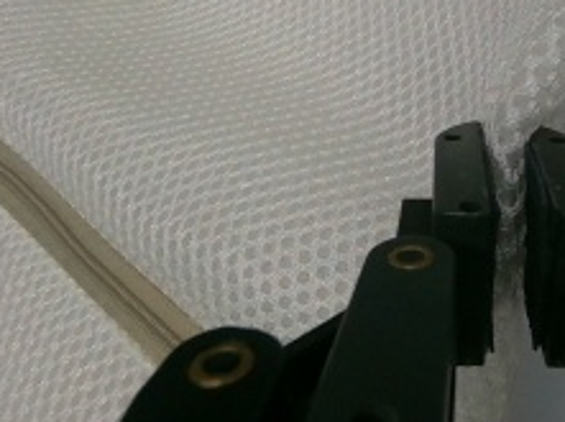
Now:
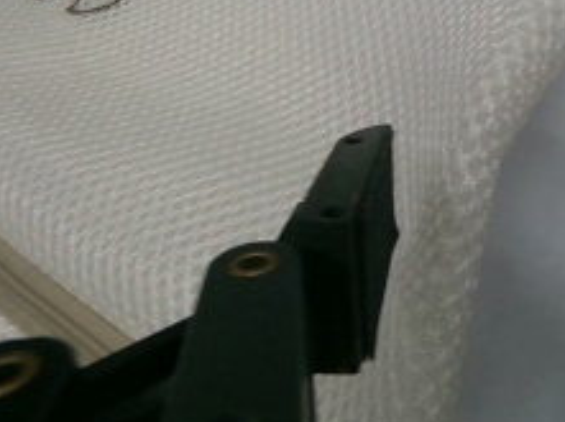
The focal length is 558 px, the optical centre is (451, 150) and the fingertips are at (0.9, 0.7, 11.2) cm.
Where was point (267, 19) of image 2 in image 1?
out of view
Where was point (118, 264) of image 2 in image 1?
[174, 239]
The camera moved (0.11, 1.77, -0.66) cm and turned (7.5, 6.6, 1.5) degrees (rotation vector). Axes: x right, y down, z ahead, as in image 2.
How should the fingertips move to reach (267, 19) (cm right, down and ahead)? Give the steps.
Match in image 1: out of view, so can't triangulate
Estimated depth: about 18.3 cm
Right of the camera = (x - centre x) * depth / focal length = (267 - 451) * 18.3 / 558 = -6.0 cm
Down from the camera = (y - centre y) * depth / focal length = (19 - 150) * 18.3 / 558 = -4.3 cm
From the fingertips = (right, down, depth) - fingertips = (-6.0, -4.3, 18.3) - (0.9, 0.7, 11.2) = (-6.9, -5.0, 7.1) cm
Between the fingers? no
